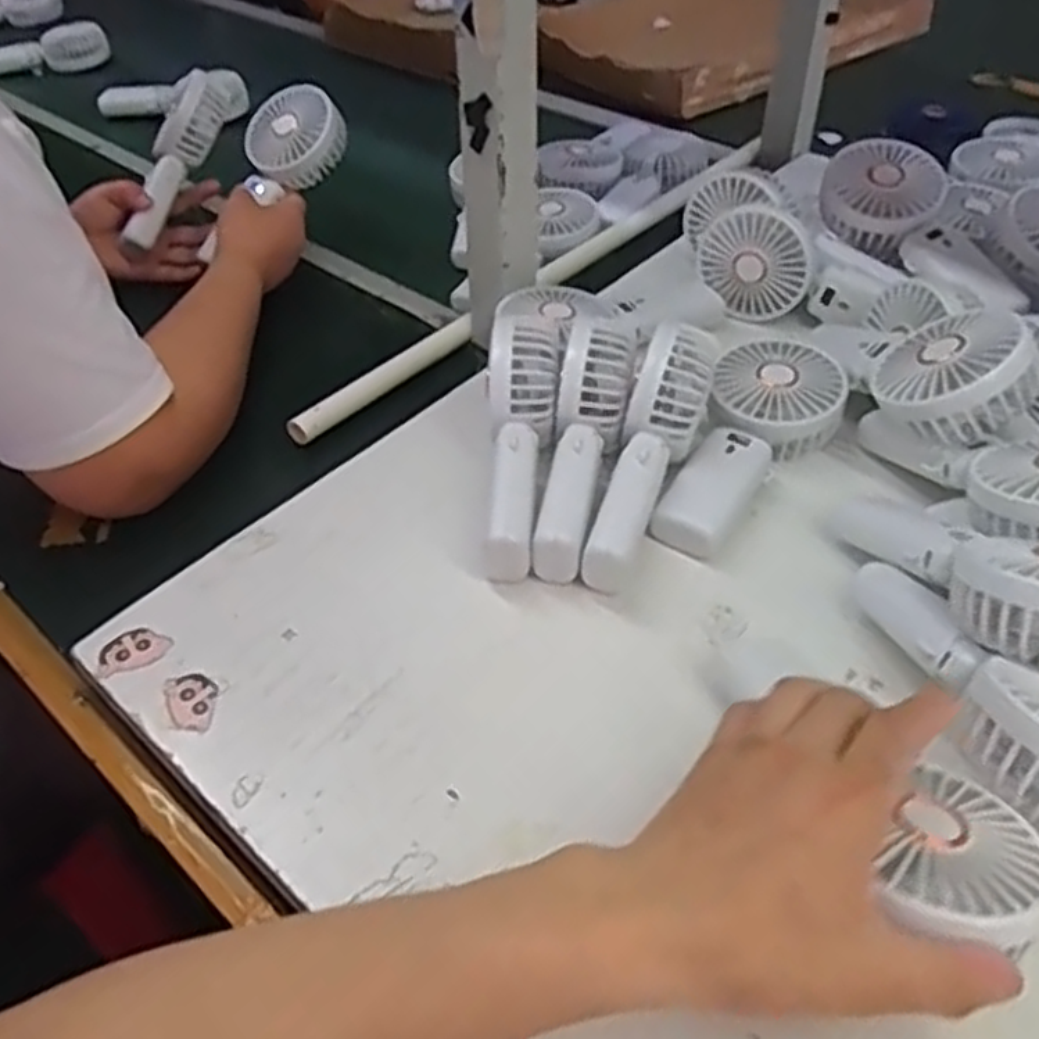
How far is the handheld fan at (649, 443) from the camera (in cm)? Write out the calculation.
Opposite edges: (691, 326), (609, 595)
Actual span ≈ 16.9 cm
Apparent span = √((691 − 609)² + (595 − 326)²) = 281 px
Focal length ≈ 970 px
Depth = focal length × actual span / apparent span = 970 × 16.9 / 281 = 58.3 cm
